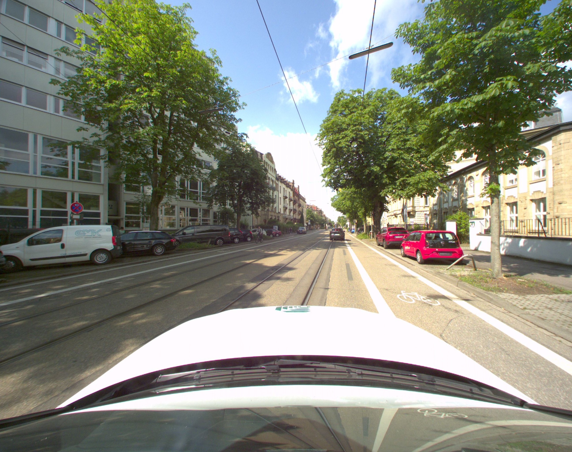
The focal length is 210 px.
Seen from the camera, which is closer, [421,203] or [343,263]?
[343,263]

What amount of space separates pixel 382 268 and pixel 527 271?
433 cm

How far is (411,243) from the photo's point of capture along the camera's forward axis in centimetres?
1044

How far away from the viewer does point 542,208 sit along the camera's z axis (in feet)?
51.0

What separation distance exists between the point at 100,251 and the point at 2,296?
4.54 m

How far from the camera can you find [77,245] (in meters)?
8.64

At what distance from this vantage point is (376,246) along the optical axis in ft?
58.0

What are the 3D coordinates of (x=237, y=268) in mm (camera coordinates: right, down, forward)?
(-1941, 1591, 7881)

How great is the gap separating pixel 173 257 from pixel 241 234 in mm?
10327

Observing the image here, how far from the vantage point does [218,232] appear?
18.5m

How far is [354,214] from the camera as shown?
5354cm

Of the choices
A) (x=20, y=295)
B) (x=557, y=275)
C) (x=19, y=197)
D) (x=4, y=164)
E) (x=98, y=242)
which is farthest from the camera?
(x=19, y=197)

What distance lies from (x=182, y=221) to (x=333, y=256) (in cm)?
2323

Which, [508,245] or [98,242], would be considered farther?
[508,245]

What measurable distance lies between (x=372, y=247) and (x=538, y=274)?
10.1 meters

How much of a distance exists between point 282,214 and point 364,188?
45.4m

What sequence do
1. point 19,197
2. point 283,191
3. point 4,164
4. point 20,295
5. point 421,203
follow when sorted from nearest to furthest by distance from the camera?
point 20,295 → point 4,164 → point 19,197 → point 421,203 → point 283,191

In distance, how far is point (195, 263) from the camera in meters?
9.30

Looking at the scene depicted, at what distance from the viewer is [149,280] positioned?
6.13 m

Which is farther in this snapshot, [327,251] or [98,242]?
[327,251]

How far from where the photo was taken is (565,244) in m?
7.89

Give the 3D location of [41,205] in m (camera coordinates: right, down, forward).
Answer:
(-17.30, -1.33, 14.89)

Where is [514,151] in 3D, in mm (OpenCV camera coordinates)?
(5579, -1783, 5317)
